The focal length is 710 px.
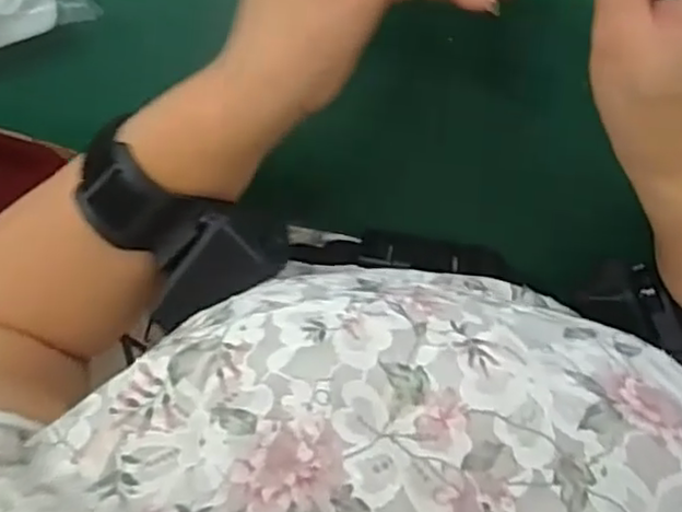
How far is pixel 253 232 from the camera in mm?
299

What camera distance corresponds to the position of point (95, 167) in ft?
0.999

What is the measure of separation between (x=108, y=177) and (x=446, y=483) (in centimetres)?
17.7

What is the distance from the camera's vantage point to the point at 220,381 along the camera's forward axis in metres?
0.229

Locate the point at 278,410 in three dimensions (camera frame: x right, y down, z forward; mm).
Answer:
(-17, 44, 228)

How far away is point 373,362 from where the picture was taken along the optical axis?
0.229m

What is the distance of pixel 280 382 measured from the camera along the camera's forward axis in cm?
22.7

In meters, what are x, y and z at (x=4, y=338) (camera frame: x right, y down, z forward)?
(-0.141, 0.031, 0.334)

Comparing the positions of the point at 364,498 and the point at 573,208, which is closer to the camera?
the point at 364,498

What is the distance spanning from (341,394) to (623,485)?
0.089m

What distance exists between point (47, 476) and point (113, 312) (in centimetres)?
13.4

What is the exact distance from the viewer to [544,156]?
1.420 ft

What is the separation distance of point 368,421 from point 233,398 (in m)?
0.041

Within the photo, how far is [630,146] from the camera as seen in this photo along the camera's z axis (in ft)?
0.876

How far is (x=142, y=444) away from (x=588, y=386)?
0.137 meters

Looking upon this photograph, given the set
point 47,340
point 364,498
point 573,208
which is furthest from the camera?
point 573,208

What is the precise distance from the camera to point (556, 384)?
0.760ft

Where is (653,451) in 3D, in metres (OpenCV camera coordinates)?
(0.096, 0.058, 0.220)

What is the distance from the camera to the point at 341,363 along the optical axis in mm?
226

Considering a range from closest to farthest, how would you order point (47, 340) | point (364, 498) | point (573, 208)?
point (364, 498) → point (47, 340) → point (573, 208)

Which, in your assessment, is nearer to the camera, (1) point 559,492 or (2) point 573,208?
(1) point 559,492

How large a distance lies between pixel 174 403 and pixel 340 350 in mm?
51

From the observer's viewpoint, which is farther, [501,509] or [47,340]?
[47,340]
